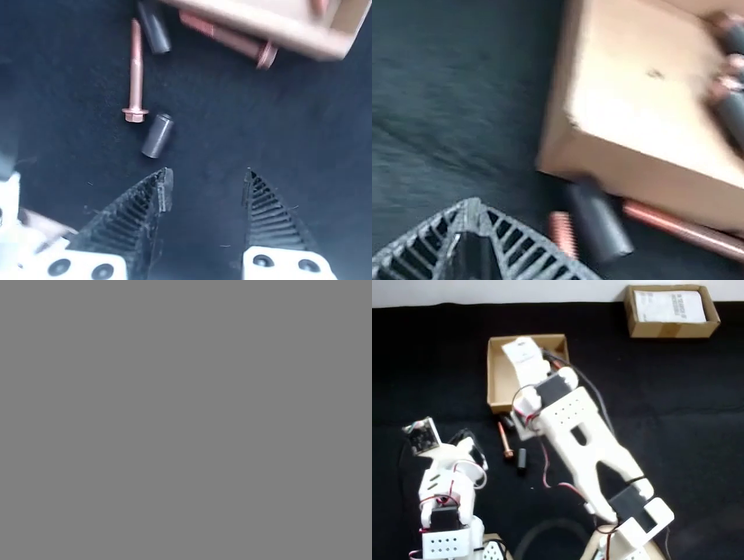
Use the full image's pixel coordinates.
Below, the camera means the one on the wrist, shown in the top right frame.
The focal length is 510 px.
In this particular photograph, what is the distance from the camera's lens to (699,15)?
324 mm

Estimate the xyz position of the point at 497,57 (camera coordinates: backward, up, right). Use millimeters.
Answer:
(-242, 40, -29)

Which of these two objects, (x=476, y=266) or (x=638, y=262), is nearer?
(x=476, y=266)

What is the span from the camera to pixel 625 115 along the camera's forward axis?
25.7 centimetres

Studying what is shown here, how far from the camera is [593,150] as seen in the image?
19.9cm

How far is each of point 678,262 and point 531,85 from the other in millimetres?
104

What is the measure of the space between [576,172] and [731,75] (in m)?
0.129

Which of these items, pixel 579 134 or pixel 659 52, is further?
pixel 659 52

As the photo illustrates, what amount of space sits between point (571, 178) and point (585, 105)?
4.5 centimetres

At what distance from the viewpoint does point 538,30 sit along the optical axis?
0.265 meters

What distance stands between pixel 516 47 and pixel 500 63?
0.61 inches

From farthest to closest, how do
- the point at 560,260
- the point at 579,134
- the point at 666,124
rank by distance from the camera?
the point at 666,124 > the point at 579,134 > the point at 560,260

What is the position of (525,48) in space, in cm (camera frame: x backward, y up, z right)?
(-25.4, 4.5, -1.6)

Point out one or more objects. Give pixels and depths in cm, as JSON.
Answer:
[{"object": "cardboard box", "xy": [679, 175], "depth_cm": 20.7}]

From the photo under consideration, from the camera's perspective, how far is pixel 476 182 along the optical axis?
0.662 ft

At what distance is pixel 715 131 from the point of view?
283mm

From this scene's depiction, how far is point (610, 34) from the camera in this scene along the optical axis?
0.931 ft

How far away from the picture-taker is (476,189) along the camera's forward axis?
0.658ft
